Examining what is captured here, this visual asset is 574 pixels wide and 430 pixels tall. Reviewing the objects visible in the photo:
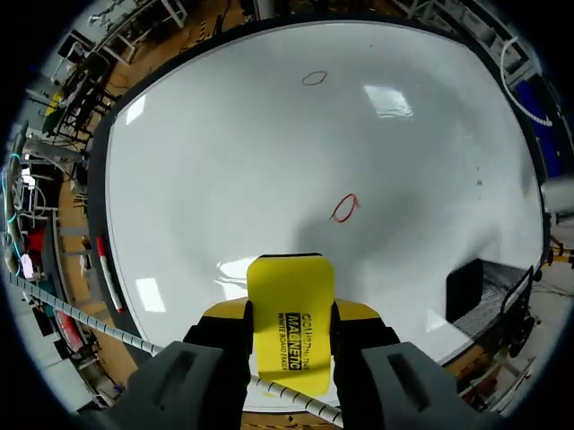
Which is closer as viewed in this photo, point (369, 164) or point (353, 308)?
point (353, 308)

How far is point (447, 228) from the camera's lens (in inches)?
6.32

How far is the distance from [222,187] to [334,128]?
0.131 meters

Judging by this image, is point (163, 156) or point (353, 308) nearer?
point (353, 308)

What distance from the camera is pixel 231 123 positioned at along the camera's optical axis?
0.618 feet

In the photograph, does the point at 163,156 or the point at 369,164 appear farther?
the point at 163,156

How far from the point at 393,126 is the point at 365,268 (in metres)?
0.156

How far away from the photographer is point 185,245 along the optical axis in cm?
19.0

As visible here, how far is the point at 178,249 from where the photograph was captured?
191mm

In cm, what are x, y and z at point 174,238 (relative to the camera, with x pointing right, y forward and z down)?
(-13.8, 19.2, 2.3)

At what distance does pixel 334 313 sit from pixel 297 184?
4.91 inches

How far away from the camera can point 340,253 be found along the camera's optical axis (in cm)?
17.3

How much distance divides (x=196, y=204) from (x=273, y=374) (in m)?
0.177

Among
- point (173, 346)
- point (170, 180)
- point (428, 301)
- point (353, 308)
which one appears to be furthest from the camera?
point (170, 180)

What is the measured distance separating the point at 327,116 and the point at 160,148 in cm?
21.7

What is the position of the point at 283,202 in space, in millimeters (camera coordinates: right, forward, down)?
(-8, 180, -16)

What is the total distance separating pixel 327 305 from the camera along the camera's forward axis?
0.292 feet

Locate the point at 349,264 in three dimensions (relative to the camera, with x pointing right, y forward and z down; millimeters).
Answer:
(55, 172, 44)

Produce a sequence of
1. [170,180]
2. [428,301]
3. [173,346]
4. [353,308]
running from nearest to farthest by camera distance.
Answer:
1. [173,346]
2. [353,308]
3. [428,301]
4. [170,180]

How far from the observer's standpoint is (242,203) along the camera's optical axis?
0.604 feet

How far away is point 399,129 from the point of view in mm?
169

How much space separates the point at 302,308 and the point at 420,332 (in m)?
0.190

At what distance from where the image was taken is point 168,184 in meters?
0.195
